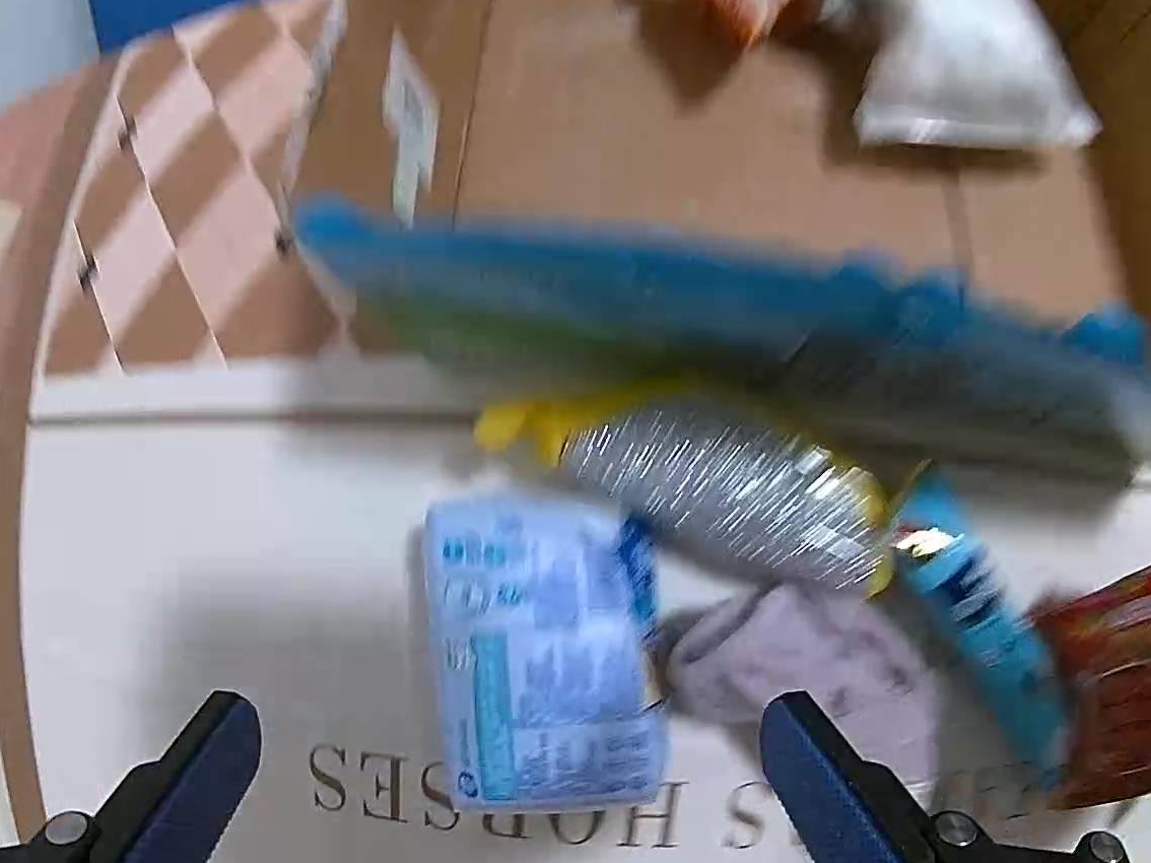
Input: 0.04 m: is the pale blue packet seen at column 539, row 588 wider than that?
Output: Yes
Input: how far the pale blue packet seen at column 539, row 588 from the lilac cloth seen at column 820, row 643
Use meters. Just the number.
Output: 0.087
